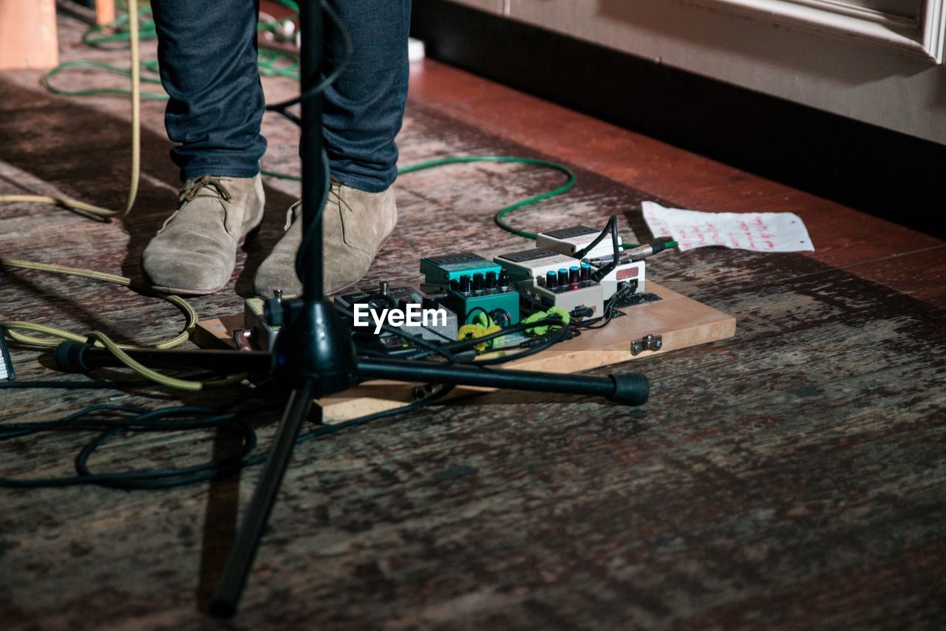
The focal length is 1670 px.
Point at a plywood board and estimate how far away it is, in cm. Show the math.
Pixel: (559, 357)
Edge pixels: (203, 343), (733, 323)
Size in the image = √((733 − 203)² + (343 − 323)²) = 530 px
True size ≈ 58.9 cm
Depth = focal length × true size / size in the image = 1670 × 58.9 / 530 = 185.6 cm
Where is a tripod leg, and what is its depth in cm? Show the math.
Pixel: (261, 502)
Edge pixels: (218, 616), (307, 381)
Size in the image = √((307 − 218)² + (616 − 381)²) = 251 px
True size ≈ 22.2 cm
Depth = focal length × true size / size in the image = 1670 × 22.2 / 251 = 147.7 cm
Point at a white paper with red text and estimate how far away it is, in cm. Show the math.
Pixel: (729, 230)
Edge pixels: (644, 219), (811, 239)
Size in the image = √((811 − 644)² + (239 − 219)²) = 168 px
True size ≈ 23.3 cm
Depth = focal length × true size / size in the image = 1670 × 23.3 / 168 = 231.6 cm
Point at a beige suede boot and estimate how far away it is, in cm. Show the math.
Pixel: (338, 239)
Edge pixels: (256, 292), (394, 199)
Size in the image = √((394 − 256)² + (292 − 199)²) = 166 px
True size ≈ 20.6 cm
Depth = focal length × true size / size in the image = 1670 × 20.6 / 166 = 207.2 cm
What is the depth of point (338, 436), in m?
1.705
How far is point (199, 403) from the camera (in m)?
1.771
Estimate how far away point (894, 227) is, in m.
2.375
